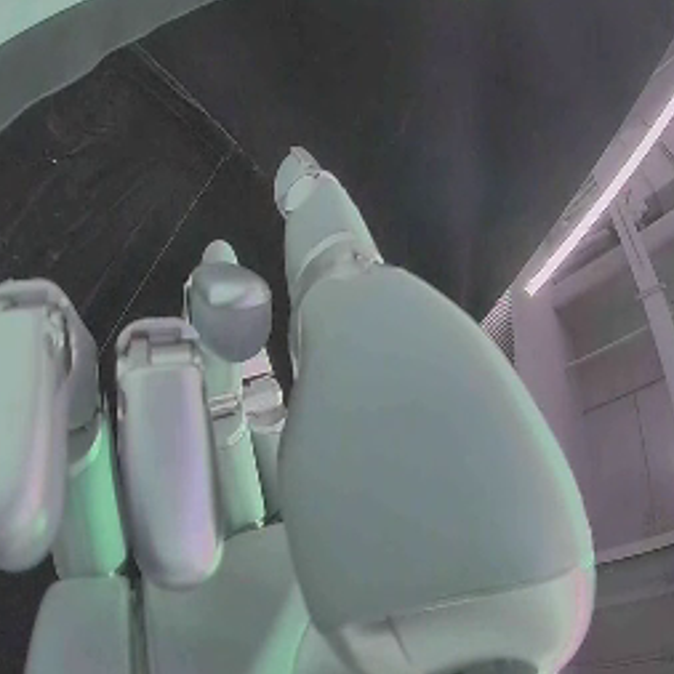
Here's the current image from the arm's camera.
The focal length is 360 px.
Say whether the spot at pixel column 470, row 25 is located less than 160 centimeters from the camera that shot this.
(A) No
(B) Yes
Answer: (B)
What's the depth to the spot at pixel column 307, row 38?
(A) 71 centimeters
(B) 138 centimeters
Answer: (A)
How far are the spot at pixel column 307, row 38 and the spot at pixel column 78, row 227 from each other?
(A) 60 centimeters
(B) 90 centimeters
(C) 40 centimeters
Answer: (A)
